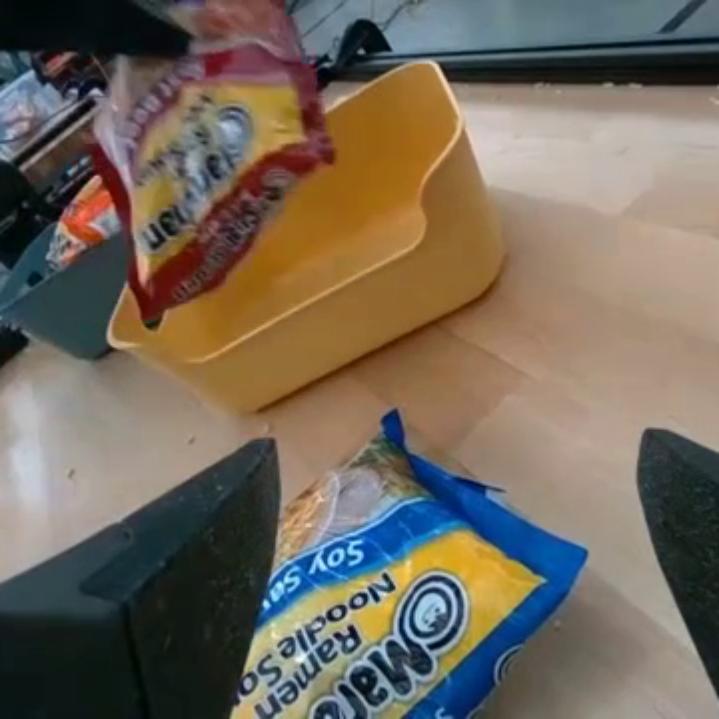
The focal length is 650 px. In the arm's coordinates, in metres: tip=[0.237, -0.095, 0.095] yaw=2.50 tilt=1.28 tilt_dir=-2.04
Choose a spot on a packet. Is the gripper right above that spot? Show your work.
Packet: pixel (418, 582)
Going straight down, the gripper lands at: (642, 709)
Offset right in the image ≈ -0.045 m
Offset up in the image ≈ 0.030 m
Image right, in the arm's axes = (cos(yaw), sin(yaw)) = (cos(2.50), sin(2.50)) = (-0.801, 0.598)
Image up, in the arm's axes = (-sin(yaw), cos(yaw)) = (-0.598, -0.801)
Move = offset right · image right + offset up · image up = -0.045 · (-0.801, 0.598) + 0.030 · (-0.598, -0.801) = (0.018, -0.051) m
New position = tip + move = (0.237, -0.095) + (0.018, -0.051) = (0.255, -0.146) m
Length of the move = √(0.018² + (-0.051)²) = 0.054 m
Lined up (within 0.02 m)? 0.054 ≥ 0.02, so no
